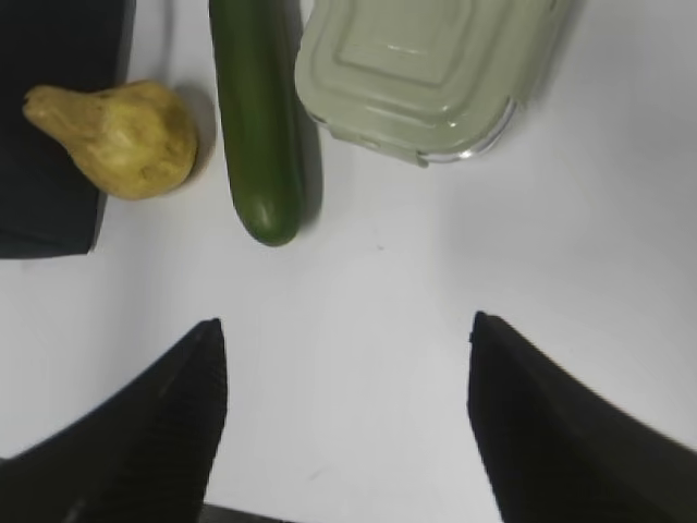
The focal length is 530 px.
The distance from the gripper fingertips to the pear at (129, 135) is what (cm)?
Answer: 22.3
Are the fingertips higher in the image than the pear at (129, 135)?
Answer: no
